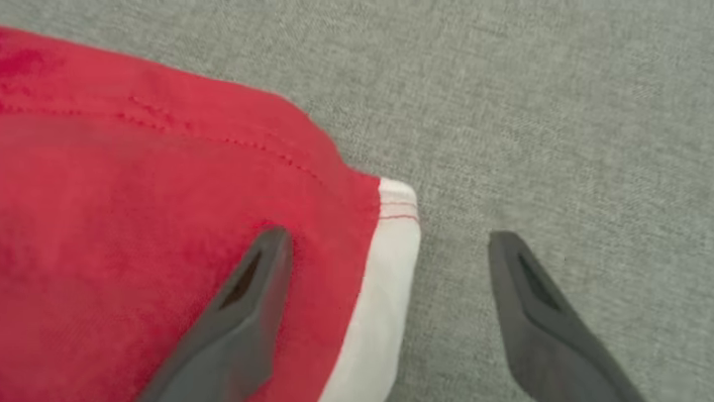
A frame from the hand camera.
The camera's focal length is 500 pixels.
### Where along the depth axis is pixel (486, 200), counting from the camera? Reply in plain English.
Relative to the camera, pixel (486, 200) sits at a depth of 132 mm.

### need distance pixel (231, 355) to pixel (641, 296)
Reply in plain English.
Taking depth into account, pixel (231, 355) and pixel (641, 296) are 105 mm apart.

### I want to know how far pixel (533, 115) is from the camera. Reply in plain English.
Pixel (533, 115) appears at a camera distance of 140 mm.

### Determine whether pixel (637, 166) is positioned at a distance of less than 200 mm from the camera. Reply YES or NO.
YES.

